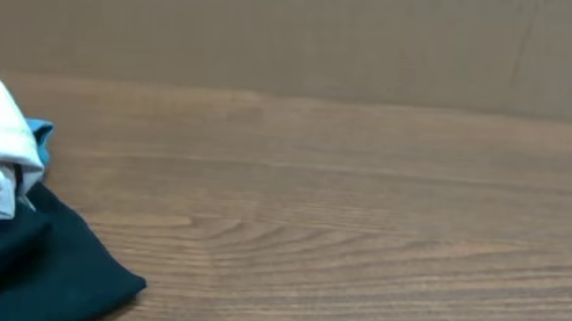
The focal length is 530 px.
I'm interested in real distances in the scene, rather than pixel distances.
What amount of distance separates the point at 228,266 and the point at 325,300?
70 millimetres

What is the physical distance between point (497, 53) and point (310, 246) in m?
0.347

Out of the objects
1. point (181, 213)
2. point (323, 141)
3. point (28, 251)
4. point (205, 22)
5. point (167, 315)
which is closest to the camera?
point (28, 251)

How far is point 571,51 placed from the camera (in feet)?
1.905

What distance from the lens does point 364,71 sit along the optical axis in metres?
0.604

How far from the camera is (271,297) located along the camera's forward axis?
0.337 meters

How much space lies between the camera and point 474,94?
0.610m

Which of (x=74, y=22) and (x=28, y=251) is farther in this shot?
(x=74, y=22)

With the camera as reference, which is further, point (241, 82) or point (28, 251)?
point (241, 82)

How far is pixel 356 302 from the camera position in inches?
13.27

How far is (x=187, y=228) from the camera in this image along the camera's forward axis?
39.2 cm

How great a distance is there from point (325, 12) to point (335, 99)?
0.324 ft

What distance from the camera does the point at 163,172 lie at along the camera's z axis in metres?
0.455

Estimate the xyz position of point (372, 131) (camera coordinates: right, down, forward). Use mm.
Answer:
(90, -29, 551)

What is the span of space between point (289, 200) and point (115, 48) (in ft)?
1.002

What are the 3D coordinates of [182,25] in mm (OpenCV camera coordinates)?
(-113, -148, 590)

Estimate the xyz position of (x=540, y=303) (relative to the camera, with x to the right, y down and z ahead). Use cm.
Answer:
(16.8, 9.5, 34.6)

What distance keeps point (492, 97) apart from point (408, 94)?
0.097 meters

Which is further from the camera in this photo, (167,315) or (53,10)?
(53,10)

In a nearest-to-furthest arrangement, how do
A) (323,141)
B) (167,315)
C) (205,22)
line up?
1. (167,315)
2. (323,141)
3. (205,22)

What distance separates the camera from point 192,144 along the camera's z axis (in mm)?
502

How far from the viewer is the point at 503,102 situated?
612 millimetres

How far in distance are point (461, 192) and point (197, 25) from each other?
0.332 meters
